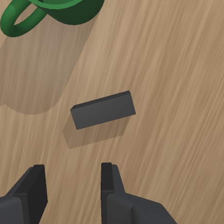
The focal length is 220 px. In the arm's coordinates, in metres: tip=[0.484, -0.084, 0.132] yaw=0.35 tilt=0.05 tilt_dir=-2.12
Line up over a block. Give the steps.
Block: at (102, 109)
Spot straight below the gripper: (93, 122)
Error right in the picture ≈ 0.014 m
Error up in the picture ≈ 0.020 m
Picture right, in the arm's axes = (cos(yaw), sin(yaw)) = (cos(0.35), sin(0.35)) = (0.939, 0.343)
Picture up, in the arm's axes = (-sin(yaw), cos(yaw)) = (-0.343, 0.939)
Move = error right × picture right + error up × picture up = 0.014 × (0.939, 0.343) + 0.020 × (-0.343, 0.939) = (0.006, 0.024) m
Target = tip + move = (0.484, -0.084) + (0.006, 0.024) = (0.490, -0.060) m
Length of the move = √(0.006² + 0.024²) = 0.025 m
Lined up before moving (within 0.02 m)? 0.025 ≥ 0.02, so no
